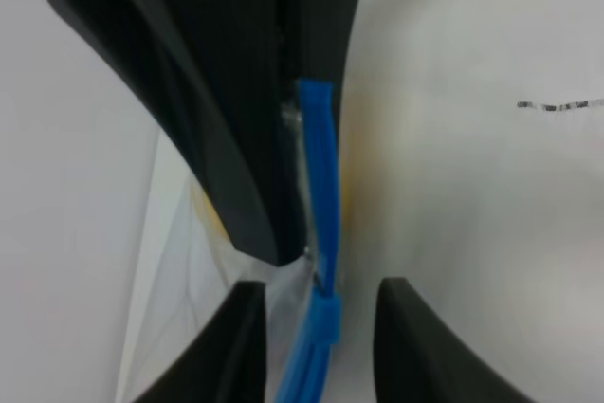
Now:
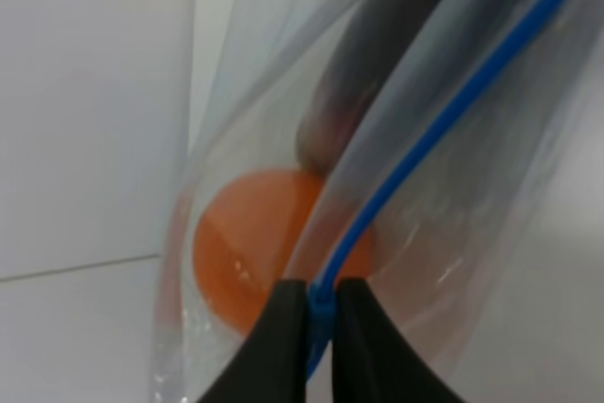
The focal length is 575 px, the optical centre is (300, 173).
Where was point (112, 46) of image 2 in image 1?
[50, 276]
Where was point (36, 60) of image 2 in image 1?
out of view
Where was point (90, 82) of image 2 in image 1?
[28, 306]
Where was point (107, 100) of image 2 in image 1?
[41, 321]
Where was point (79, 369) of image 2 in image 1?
out of view
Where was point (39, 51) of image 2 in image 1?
out of view
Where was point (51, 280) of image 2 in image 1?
out of view
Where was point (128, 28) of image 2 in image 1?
[66, 261]
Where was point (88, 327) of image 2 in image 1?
out of view
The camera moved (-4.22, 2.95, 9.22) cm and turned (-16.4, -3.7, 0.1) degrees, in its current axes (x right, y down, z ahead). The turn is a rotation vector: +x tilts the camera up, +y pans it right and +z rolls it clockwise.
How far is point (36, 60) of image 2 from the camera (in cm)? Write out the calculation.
Same point in image 1: out of view, so can't triangulate
Depth by eye ≈ 35.7 cm
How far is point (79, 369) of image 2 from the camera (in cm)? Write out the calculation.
Same point in image 1: out of view, so can't triangulate
Depth by eye ≈ 45.1 cm
